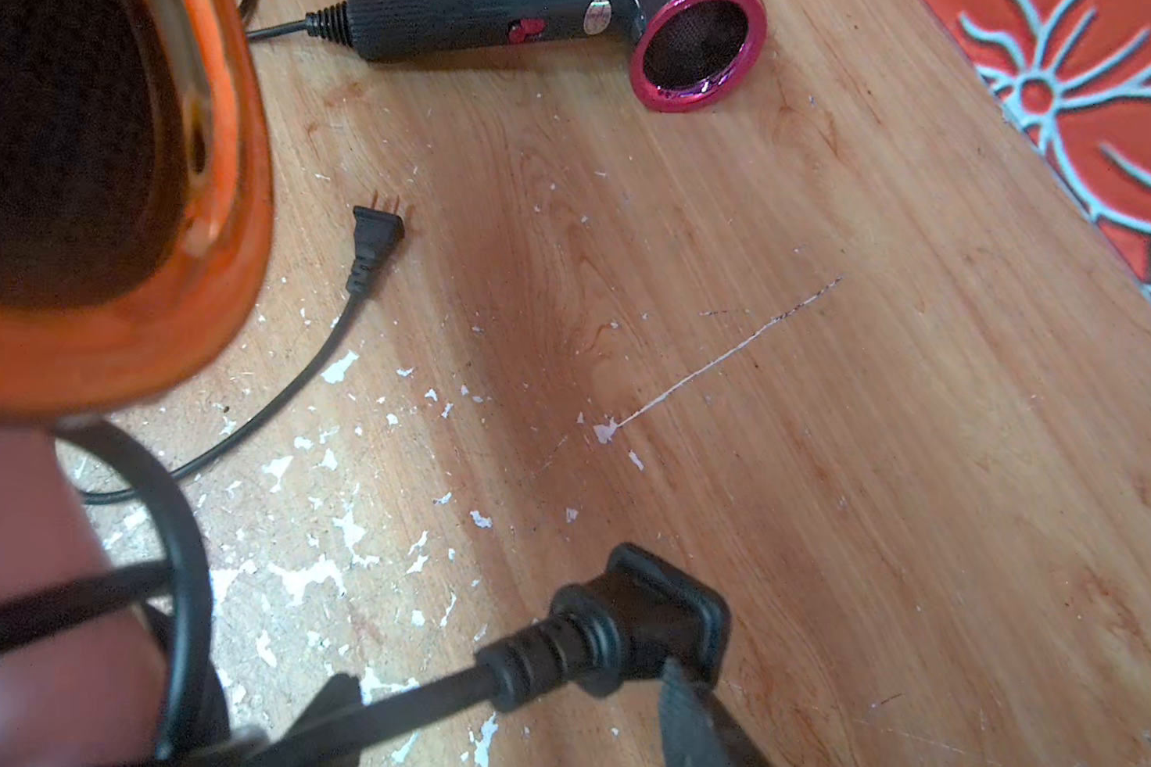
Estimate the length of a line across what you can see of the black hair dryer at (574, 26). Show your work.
Actual size ≈ 26.7 cm
Endpoints: (306, 26), (765, 26)
Size in the image = 765 - 306 = 459 px
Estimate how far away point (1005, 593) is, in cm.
26.9
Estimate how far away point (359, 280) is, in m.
0.274
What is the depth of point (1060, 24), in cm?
35.4
